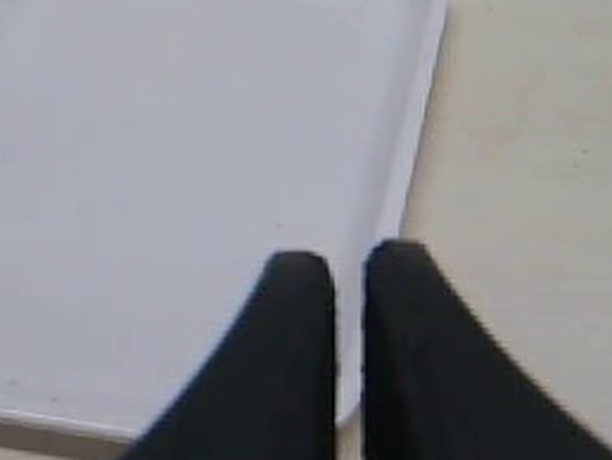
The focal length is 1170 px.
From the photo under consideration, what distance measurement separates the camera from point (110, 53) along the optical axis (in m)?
0.479

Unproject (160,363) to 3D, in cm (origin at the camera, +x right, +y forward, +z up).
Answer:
(-4.3, 35.8, -3.9)

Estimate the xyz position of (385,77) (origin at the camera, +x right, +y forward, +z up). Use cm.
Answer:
(3.2, 46.3, 6.1)

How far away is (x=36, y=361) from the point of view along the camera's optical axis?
1.182ft

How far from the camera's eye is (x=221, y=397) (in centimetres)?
8.7

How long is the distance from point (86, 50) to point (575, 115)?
0.655 feet

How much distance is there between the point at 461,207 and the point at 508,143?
0.133 feet

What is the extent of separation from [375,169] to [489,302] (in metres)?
0.073

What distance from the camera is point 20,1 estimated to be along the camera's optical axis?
0.506m

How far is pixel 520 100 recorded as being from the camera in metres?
0.449

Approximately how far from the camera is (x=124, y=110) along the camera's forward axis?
451 mm

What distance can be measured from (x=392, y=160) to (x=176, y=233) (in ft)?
0.265

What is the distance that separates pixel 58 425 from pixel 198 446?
0.874 feet

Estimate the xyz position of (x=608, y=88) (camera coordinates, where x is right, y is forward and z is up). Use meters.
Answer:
(0.118, 0.455, 0.055)

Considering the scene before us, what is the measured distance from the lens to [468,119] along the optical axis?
44.2 cm

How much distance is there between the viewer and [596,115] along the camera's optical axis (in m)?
0.442

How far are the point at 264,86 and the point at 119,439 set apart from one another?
17.3cm

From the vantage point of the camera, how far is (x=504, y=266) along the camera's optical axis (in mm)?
385
